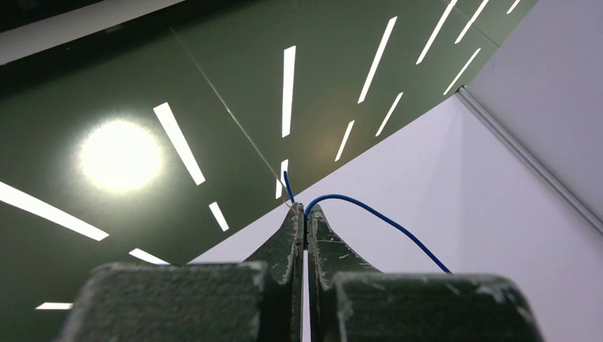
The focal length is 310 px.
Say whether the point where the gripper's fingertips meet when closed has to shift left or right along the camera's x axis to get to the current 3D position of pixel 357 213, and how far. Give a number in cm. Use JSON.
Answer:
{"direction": "right", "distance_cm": 13.7}

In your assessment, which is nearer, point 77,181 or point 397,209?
point 397,209

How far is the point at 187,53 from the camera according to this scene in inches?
45.97

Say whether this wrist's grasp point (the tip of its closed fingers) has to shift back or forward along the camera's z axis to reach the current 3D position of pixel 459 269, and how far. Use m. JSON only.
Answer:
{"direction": "forward", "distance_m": 0.646}

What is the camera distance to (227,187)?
42.04 inches

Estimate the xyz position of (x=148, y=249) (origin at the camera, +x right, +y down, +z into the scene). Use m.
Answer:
(-0.537, 0.264, 1.036)

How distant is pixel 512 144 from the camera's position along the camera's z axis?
954 mm

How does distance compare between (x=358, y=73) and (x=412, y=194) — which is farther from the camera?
(x=358, y=73)

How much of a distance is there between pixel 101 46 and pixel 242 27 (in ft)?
1.733

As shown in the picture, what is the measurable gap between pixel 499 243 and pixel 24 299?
1407 mm

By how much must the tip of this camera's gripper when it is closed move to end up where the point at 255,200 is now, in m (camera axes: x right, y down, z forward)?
(-0.184, 0.087, 0.961)

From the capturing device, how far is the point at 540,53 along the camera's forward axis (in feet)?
2.562

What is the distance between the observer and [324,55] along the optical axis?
4.069 feet

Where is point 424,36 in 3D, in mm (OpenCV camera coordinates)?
(522, -595, 1354)

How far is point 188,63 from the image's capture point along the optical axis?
114.9 centimetres

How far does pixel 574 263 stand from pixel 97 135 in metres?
1.474

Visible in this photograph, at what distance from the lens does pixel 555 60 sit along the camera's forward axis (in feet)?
2.494

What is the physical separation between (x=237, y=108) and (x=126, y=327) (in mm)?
1119

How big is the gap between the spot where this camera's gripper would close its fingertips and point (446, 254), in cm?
78.3

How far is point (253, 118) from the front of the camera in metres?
1.094

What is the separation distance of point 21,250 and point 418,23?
5.606ft

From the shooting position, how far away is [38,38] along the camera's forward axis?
1038mm

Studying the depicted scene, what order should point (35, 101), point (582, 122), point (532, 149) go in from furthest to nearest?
point (35, 101) > point (532, 149) > point (582, 122)

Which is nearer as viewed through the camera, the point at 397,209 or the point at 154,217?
the point at 397,209

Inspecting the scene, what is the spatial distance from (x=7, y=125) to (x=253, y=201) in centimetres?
82.1

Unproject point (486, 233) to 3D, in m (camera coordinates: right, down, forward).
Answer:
(0.497, 0.171, 0.841)

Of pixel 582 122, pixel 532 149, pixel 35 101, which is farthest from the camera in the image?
pixel 35 101
